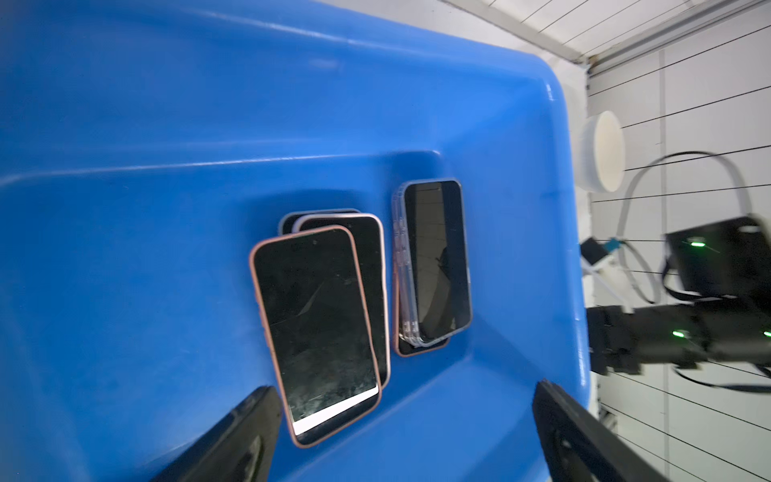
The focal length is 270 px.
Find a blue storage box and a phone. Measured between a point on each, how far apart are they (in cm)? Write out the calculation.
Blue storage box: at (191, 119), depth ≈ 14.2 cm
Phone: at (306, 275), depth ≈ 19.7 cm
Difference in the image plane ≈ 9.4 cm
Depth difference = 19.7 − 14.2 = 5.5 cm
Total distance = √(difference in the image plane² + depth difference²) = √(9.4² + 5.5²) = 10.9 cm
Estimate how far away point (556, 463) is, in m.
0.082
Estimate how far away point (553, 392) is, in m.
0.083
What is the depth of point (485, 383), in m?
0.297
